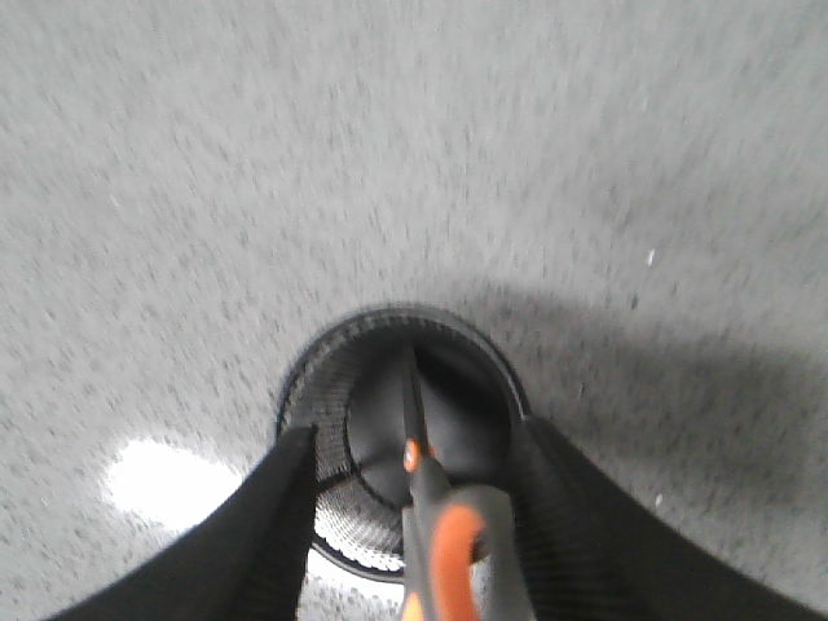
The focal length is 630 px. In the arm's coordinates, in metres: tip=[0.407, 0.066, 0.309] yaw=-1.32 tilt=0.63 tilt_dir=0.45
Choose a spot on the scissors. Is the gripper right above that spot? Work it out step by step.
Scissors: at (453, 545)
Where the gripper would land: (442, 466)
Offset right in the image ≈ 0.006 m
Offset up in the image ≈ -0.012 m
Image right, in the arm's axes = (cos(yaw), sin(yaw)) = (cos(-1.32), sin(-1.32)) = (0.248, -0.969)
Image up, in the arm's axes = (-sin(yaw), cos(yaw)) = (0.969, 0.248)
Move = offset right · image right + offset up · image up = 0.006 · (0.248, -0.969) + (-0.012) · (0.969, 0.248) = (-0.010, -0.009) m
Target = tip + move = (0.407, 0.066) + (-0.010, -0.009) = (0.397, 0.057) m
Length of the move = √((-0.010)² + (-0.009)²) = 0.013 m
Lined up (within 0.02 m)? 0.013 < 0.02, so yes
